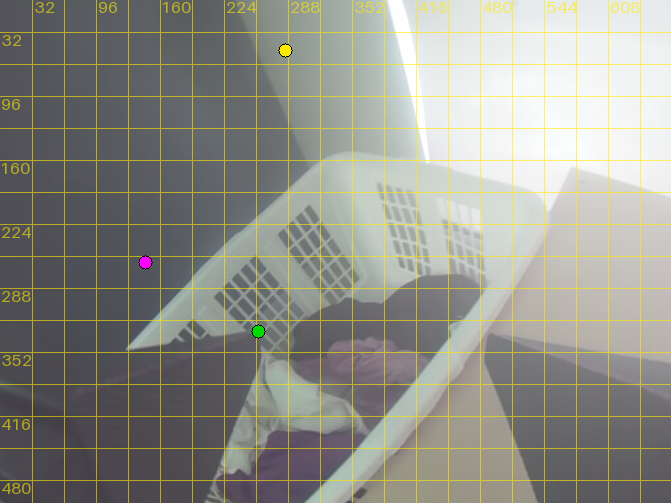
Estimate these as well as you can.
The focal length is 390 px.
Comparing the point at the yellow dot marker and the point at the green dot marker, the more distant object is the point at the yellow dot marker.
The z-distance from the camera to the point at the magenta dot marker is 1046 mm.
